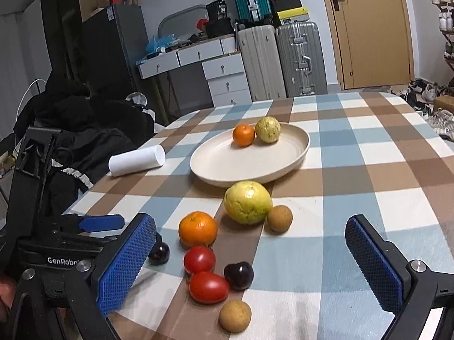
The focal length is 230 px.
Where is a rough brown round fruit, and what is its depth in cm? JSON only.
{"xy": [234, 316], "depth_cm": 14.2}
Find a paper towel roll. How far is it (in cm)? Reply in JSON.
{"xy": [145, 158], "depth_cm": 44.0}
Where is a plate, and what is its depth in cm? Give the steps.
Location: (220, 163)
Endpoints: (189, 164), (308, 148)
Span in the image = √((308 − 189)² + (164 − 148)²) = 120 px
Actual span ≈ 19.9 cm
Distance = focal length × actual span / span in the image = 230 × 19.9 / 120 = 38.1 cm
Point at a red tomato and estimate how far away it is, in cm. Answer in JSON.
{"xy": [207, 287], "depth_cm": 16.7}
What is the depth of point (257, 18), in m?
1.739
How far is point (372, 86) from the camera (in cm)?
230.1
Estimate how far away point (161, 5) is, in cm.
210.8
